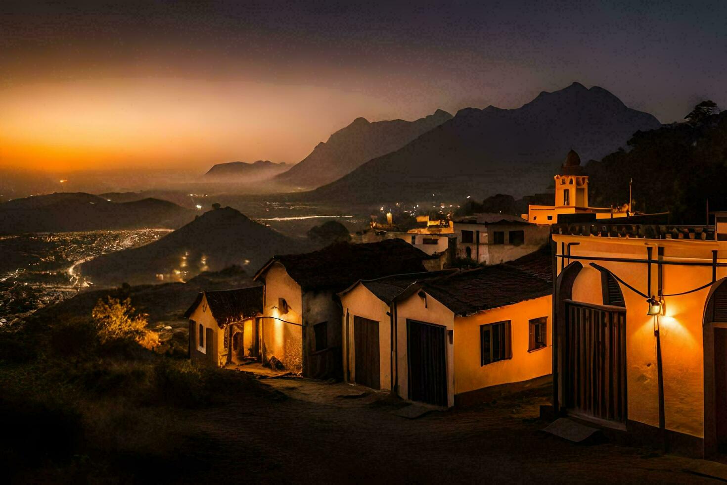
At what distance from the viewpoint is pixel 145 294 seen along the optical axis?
166ft

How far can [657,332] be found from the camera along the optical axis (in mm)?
9594

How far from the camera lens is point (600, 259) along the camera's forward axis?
34.8ft

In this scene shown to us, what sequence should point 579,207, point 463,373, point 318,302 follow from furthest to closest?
1. point 579,207
2. point 318,302
3. point 463,373

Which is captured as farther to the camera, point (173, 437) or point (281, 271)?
point (281, 271)

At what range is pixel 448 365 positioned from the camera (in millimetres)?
14766

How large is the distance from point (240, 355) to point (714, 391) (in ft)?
60.7

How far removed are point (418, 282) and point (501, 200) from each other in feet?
217

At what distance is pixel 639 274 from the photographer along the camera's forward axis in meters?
9.94

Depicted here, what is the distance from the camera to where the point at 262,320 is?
76.8ft

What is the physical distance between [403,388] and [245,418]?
17.1 ft

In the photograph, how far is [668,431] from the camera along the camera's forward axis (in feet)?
31.4

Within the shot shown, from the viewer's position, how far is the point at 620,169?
207 feet

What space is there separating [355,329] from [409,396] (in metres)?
3.74

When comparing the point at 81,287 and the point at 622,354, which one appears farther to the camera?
the point at 81,287

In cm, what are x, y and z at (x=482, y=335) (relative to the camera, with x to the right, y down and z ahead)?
(315, 245, 1519)

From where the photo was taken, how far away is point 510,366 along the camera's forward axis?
51.9 feet

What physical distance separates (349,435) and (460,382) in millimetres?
4121

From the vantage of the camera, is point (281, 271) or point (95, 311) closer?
point (281, 271)

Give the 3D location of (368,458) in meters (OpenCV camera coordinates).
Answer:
(0.09, 3.68, 9.81)

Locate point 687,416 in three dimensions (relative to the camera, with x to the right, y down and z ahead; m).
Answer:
(5.25, 2.82, 9.33)

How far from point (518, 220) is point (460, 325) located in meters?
31.2

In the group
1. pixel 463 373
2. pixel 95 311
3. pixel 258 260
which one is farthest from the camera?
pixel 258 260
